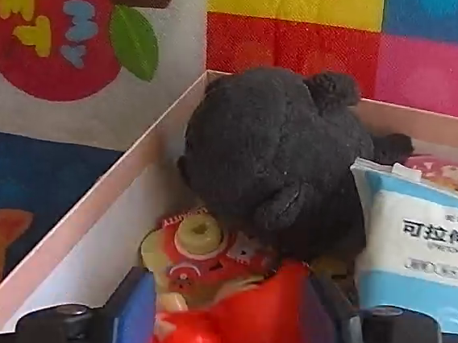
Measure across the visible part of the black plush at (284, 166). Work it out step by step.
Real size ≈ 7.5 cm
Endpoints: (250, 232), (333, 73)
Size in pixels = sqrt((333 - 250)^2 + (232 - 73)^2) = 179 px
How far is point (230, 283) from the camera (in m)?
0.242
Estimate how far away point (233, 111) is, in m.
0.229
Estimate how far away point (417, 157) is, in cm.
25.6
